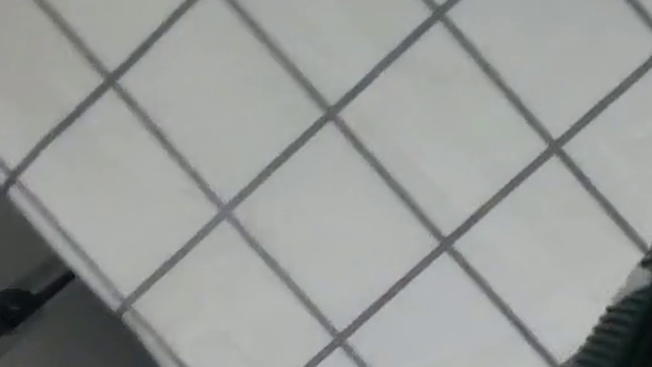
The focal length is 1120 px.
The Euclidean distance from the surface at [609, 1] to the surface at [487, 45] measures 0.035 m.
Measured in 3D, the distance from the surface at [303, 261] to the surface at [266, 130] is 0.038 m.
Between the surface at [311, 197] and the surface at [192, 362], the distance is 0.061 m.
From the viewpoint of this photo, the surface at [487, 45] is 0.299 m away.
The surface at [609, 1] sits 0.288 m from the camera.
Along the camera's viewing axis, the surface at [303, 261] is 0.321 m out.
